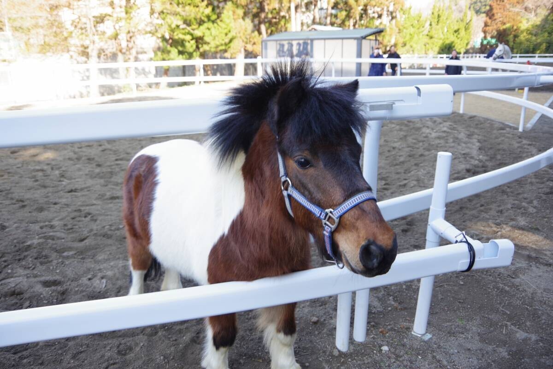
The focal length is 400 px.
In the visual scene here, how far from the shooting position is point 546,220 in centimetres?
416

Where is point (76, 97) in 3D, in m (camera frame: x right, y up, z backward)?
(-9.58, 4.16, -19.20)

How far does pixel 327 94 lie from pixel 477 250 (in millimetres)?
927

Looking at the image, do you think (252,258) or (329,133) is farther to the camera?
(252,258)

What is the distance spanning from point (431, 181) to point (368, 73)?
9957 millimetres

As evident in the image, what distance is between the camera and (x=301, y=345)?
8.57ft

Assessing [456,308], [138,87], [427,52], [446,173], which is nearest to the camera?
[446,173]

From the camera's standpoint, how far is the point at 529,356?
2383mm

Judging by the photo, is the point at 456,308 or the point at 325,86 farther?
the point at 456,308

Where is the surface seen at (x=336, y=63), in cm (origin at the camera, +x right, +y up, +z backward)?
(272, 547, -1811)

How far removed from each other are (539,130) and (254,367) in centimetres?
822

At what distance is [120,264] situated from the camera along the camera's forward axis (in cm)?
367

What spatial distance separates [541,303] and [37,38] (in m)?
22.6

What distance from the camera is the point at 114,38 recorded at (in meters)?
20.9

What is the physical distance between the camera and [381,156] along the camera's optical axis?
22.4 ft

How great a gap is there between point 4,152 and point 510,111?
11703mm

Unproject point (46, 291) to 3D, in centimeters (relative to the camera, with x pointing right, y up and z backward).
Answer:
(-181, -84, -315)

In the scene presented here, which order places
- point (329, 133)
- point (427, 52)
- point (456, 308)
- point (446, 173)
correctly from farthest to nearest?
1. point (427, 52)
2. point (456, 308)
3. point (446, 173)
4. point (329, 133)

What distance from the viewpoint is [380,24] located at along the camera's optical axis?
129 ft

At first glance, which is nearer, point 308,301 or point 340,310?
point 340,310

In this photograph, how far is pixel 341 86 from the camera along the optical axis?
1618 millimetres

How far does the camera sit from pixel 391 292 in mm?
3145

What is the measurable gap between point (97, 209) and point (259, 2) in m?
26.2
